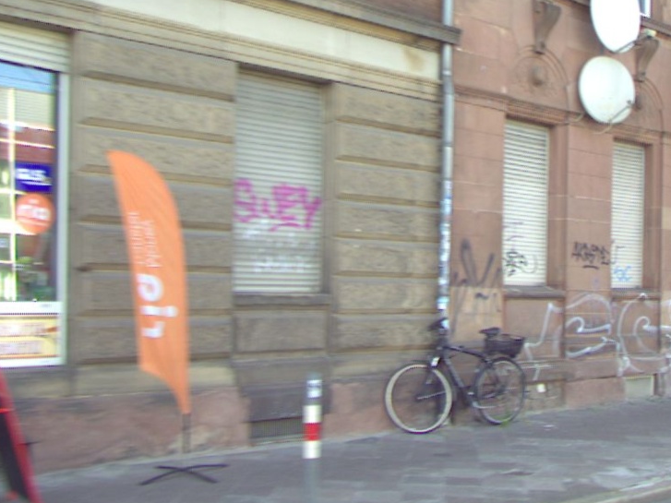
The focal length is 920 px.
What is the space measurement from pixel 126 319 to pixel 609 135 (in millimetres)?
7034

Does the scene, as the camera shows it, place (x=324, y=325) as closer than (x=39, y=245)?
No

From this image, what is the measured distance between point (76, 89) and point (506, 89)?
16.4ft

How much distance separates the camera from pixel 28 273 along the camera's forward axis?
7.22 m

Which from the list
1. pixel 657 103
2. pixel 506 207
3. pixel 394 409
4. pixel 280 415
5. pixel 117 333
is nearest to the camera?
pixel 117 333

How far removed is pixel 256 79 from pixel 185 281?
7.66 feet

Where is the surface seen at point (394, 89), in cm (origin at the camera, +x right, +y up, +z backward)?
(60, 157, -931)

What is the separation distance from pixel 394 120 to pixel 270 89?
1.36 m

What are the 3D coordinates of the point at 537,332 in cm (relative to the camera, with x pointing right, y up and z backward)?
(239, -92, -1074)

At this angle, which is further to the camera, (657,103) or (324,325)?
(657,103)

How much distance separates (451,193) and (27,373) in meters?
4.79

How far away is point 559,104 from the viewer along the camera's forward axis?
11002 millimetres

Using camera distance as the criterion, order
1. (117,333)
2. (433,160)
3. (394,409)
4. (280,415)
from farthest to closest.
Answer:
1. (433,160)
2. (394,409)
3. (280,415)
4. (117,333)

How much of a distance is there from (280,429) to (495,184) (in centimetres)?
374

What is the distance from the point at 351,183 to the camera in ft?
29.1

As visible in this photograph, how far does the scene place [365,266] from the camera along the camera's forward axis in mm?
8962

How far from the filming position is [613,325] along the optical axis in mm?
11603

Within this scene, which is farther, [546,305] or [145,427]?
[546,305]

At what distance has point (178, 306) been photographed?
6978mm

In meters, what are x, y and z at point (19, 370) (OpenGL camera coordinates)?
(-2.38, -0.87, -6.99)

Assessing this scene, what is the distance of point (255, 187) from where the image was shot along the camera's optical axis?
8.48m

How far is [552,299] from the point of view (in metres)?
10.9

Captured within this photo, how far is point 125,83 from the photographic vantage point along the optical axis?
7.48 metres
